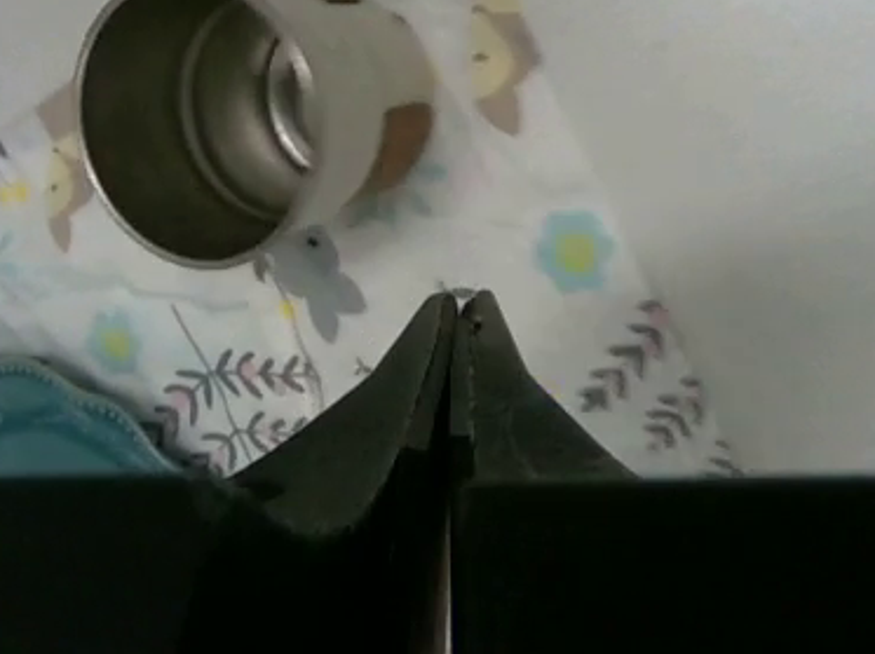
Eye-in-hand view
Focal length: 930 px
Are my fingertips within 30 cm of the cup @ <221, 118>?

Yes

